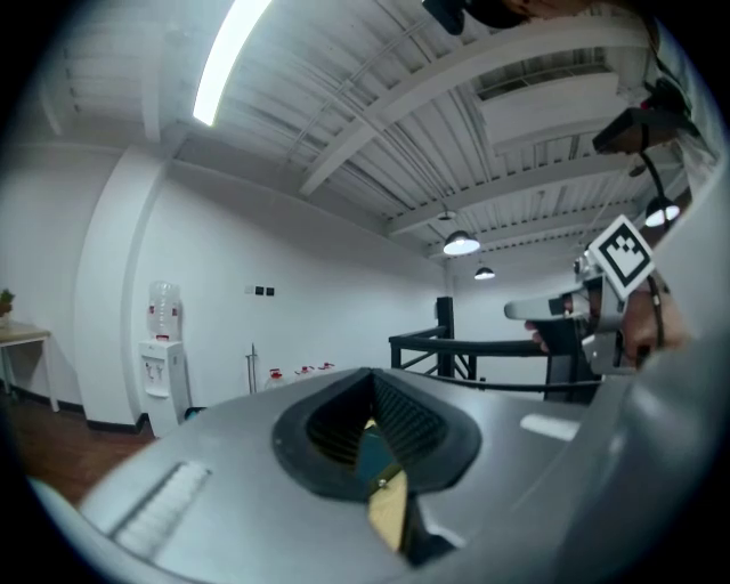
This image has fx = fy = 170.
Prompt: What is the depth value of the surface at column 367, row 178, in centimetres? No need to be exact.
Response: 205 cm

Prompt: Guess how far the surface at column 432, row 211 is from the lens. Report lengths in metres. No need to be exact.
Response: 2.54 m

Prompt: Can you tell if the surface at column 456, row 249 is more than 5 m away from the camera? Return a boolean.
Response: False

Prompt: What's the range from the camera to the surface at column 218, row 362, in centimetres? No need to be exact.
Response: 122 cm

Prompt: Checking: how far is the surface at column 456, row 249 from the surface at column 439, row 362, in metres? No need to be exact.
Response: 1.51 m

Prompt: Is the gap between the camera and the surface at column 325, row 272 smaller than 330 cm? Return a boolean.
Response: True

